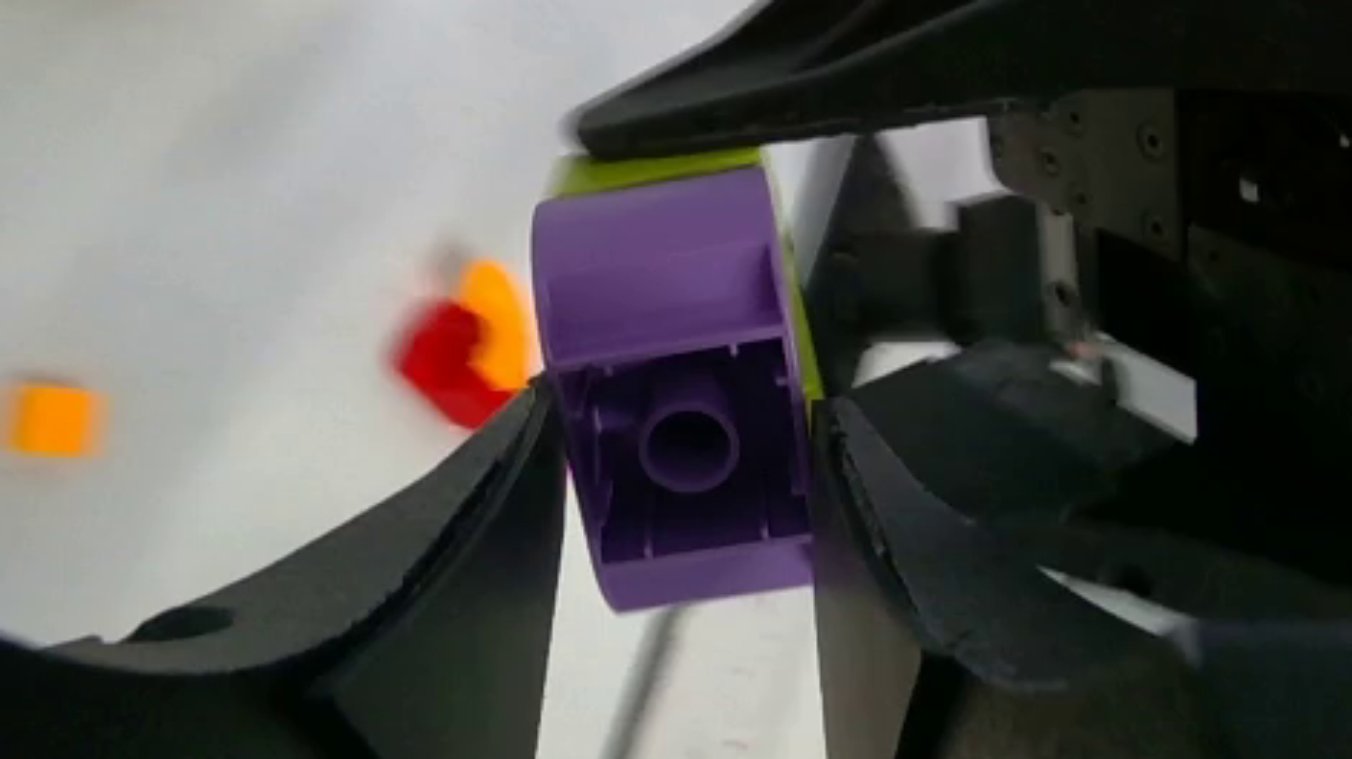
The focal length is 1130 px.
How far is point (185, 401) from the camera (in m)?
0.30
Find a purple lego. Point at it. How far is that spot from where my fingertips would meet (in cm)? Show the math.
Where the fingertips would meet: pixel (687, 414), depth ≈ 14.9 cm
Purple lego: pixel (663, 300), depth ≈ 14.0 cm
Ahead = object depth − fingertip depth = 14.0 − 14.9 = -0.9 cm
Right of the fingertips ≈ -0.3 cm
Down from the fingertips ≈ -1.5 cm
Total distance = √(ahead² + right² + down²) = √((-0.9)² + (-0.3)² + (-1.5)²) = 1.8 cm
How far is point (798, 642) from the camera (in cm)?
57.7
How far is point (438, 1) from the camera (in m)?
0.39
